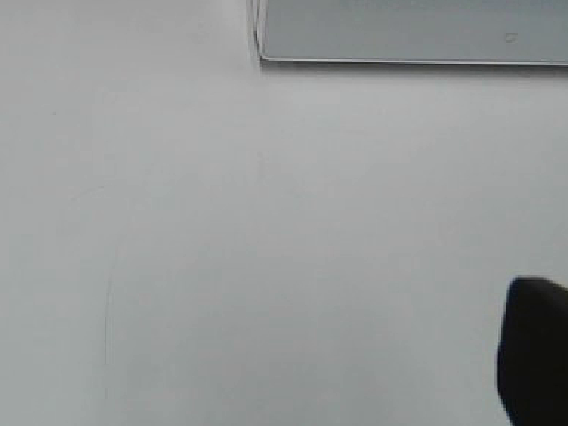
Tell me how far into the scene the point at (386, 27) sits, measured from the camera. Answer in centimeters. about 50.9 centimeters
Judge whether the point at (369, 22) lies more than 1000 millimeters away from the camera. no
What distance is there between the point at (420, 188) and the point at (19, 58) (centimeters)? about 29.8 centimeters
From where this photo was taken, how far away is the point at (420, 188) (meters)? about 0.478 meters
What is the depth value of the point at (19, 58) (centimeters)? about 51.6 centimeters
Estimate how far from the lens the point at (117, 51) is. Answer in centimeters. about 53.3 centimeters
